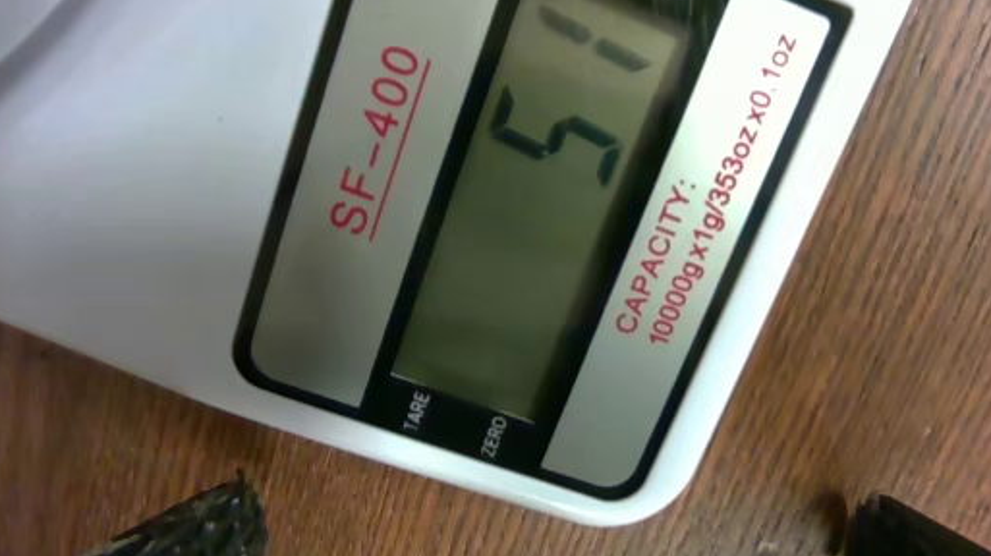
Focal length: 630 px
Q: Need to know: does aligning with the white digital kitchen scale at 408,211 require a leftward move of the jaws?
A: yep
